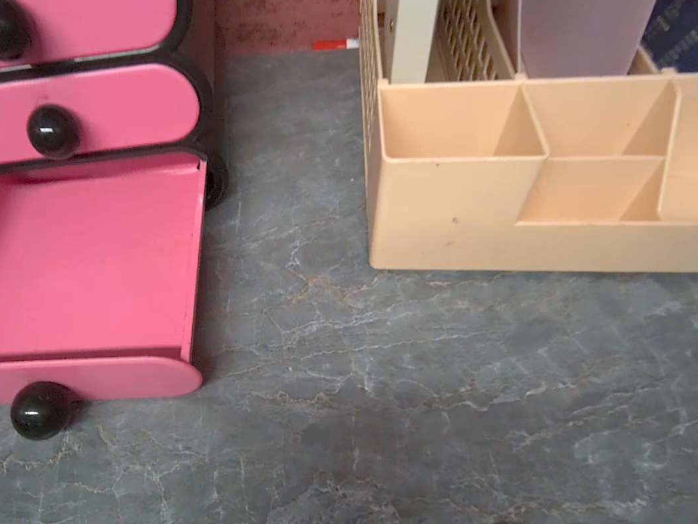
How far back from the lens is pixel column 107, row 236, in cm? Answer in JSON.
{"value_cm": 31.6}
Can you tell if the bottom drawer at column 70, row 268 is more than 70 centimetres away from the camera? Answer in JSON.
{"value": false}
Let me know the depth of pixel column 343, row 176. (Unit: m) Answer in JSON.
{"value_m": 0.384}
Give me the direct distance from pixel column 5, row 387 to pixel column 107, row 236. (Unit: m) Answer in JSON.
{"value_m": 0.125}
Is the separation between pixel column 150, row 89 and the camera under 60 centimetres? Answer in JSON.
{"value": true}
